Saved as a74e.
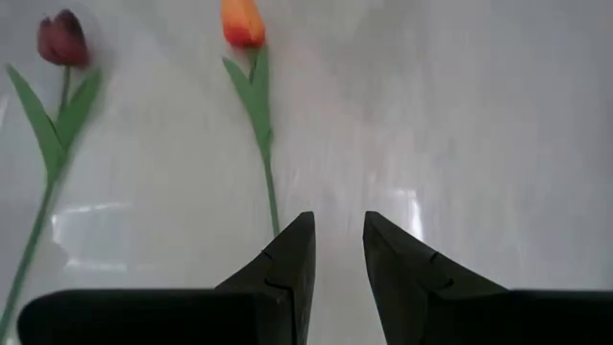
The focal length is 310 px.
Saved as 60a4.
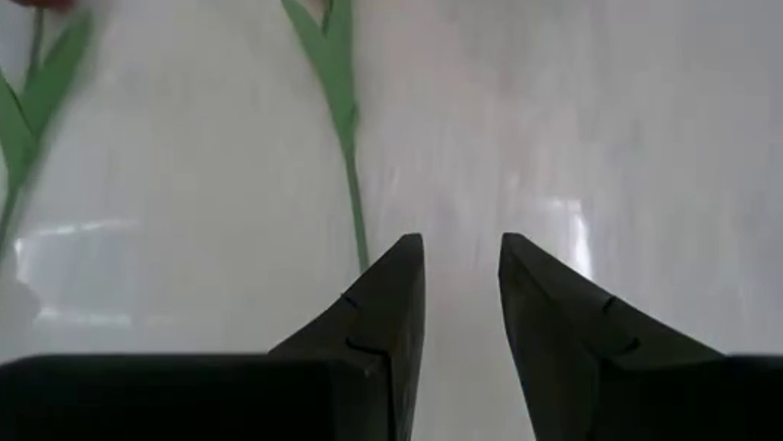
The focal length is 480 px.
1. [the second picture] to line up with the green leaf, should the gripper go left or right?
Left
